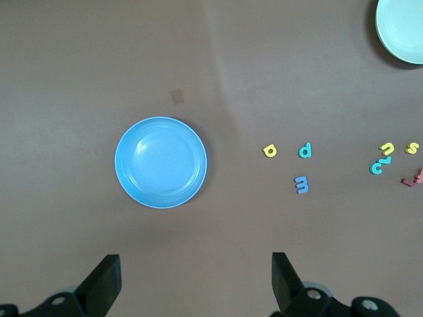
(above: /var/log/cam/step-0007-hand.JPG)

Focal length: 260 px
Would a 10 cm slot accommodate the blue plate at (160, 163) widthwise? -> No
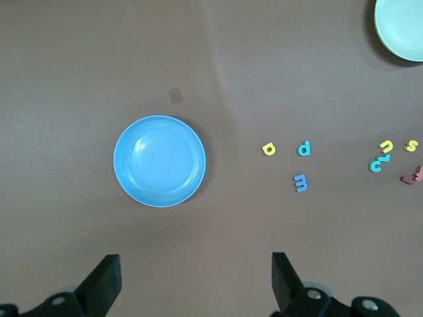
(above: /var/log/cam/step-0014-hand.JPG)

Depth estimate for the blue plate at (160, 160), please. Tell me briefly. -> Depth: 56.5 cm.
